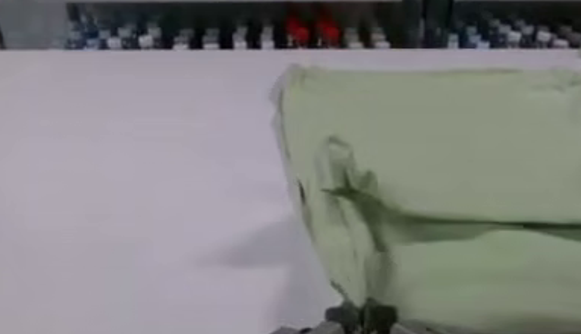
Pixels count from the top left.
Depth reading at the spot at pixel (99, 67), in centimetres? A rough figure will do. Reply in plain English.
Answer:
Maybe 51cm.
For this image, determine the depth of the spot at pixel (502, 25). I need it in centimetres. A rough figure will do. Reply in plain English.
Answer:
The spot at pixel (502, 25) sits about 133cm away.
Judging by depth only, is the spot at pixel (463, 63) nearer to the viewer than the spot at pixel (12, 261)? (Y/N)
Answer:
N
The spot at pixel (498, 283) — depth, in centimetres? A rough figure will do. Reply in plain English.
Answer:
I'd say 24cm.
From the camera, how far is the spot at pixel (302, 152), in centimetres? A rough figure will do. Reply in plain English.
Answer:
About 35cm from the camera.
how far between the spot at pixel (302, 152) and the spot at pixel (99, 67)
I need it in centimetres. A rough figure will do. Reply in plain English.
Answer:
Looks like 26cm.
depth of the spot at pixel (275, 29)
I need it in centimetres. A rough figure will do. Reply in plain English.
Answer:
Estimated at 137cm.
